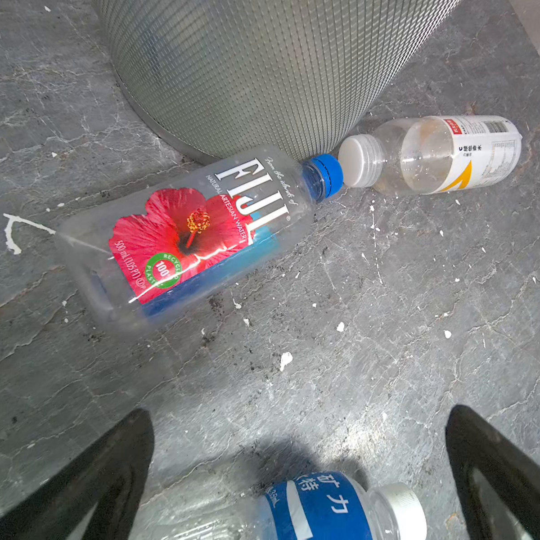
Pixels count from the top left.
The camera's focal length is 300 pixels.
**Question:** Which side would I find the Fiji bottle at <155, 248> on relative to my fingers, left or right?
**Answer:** Left

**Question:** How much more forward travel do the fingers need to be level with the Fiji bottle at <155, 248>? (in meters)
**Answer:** 0.069 m

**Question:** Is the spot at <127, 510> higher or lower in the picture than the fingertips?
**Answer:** Lower

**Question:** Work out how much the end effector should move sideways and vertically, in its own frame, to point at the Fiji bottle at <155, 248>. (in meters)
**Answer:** Left: 0.069 m, up: 0.027 m

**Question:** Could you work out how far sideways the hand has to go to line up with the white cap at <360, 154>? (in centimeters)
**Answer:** Right: 4.8 cm

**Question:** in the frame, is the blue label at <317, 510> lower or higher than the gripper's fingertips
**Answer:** Lower

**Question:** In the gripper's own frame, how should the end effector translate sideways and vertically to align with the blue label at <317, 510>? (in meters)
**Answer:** Right: 0.009 m, down: 0.088 m

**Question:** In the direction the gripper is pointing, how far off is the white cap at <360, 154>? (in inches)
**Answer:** 7.4 in

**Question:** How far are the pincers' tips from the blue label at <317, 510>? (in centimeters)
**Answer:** 9.0 cm

